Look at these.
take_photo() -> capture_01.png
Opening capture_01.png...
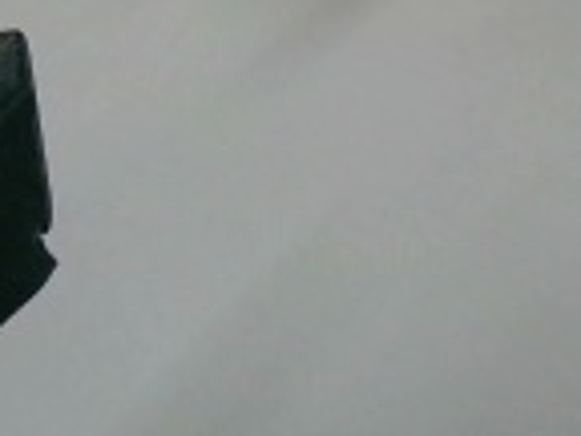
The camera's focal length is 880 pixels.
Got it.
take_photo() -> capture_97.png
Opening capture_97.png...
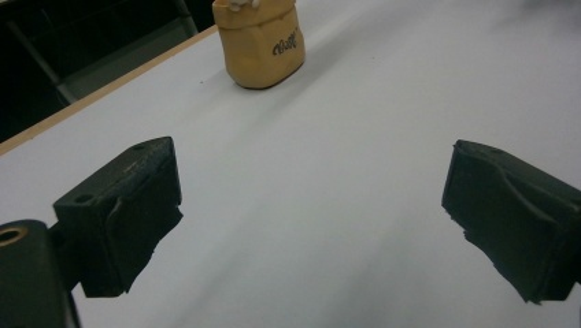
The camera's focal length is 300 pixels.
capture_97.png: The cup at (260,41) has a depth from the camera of 26.3 centimetres.
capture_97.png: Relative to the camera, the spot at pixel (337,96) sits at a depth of 25.8 centimetres.
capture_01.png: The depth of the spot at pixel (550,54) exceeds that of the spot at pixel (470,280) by 4.0 centimetres.
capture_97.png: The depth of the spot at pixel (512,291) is 12.2 centimetres.
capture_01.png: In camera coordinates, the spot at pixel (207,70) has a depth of 25.5 centimetres.
